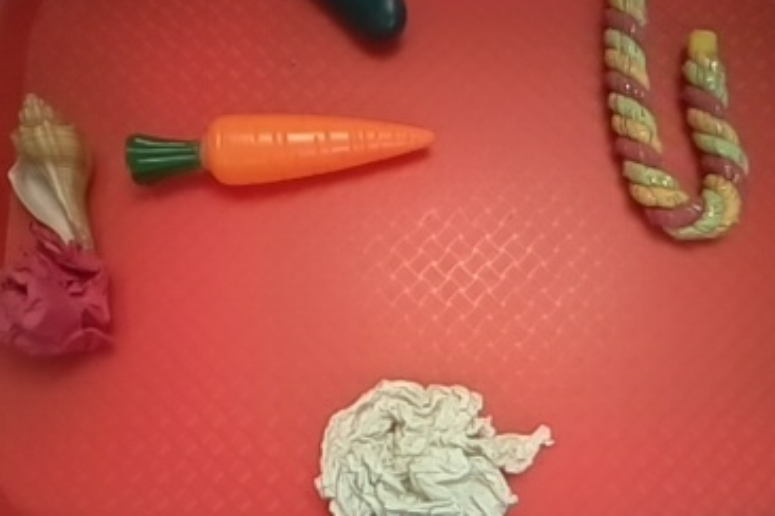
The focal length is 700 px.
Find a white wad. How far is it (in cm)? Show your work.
Pixel: (415, 468)
Endpoints: (319, 460), (507, 476)
Span in pixels = √((507 - 319)² + (476 - 460)²) = 189 px
True span ≈ 7.4 cm
Depth = focal length · true span / span in pixels = 700 · 7.4 / 189 = 27.4 cm
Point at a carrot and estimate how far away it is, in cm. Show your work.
Pixel: (300, 151)
Endpoints: (126, 150), (419, 150)
Span in pixels = 419 - 126 = 293 px
True span ≈ 12.2 cm
Depth = focal length · true span / span in pixels = 700 · 12.2 / 293 = 29.1 cm
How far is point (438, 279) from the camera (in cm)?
30.2
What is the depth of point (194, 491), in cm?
29.3
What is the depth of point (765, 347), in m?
0.301
